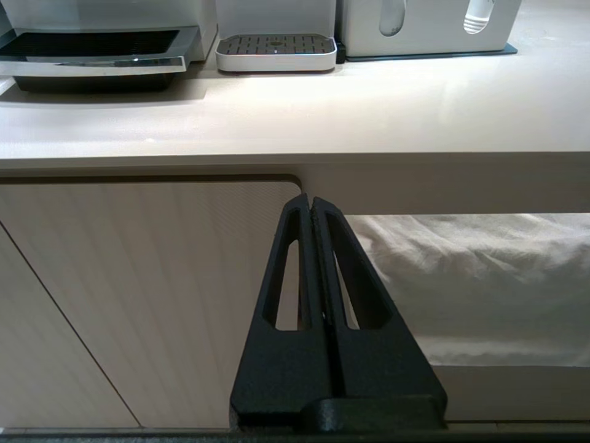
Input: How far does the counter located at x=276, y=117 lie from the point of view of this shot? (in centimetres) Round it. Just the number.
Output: 52
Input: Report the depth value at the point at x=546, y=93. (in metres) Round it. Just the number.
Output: 0.58
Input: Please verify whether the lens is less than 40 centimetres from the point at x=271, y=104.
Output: No
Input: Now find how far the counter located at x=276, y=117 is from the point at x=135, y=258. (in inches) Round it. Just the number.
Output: 11
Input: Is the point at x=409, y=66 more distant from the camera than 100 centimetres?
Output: No
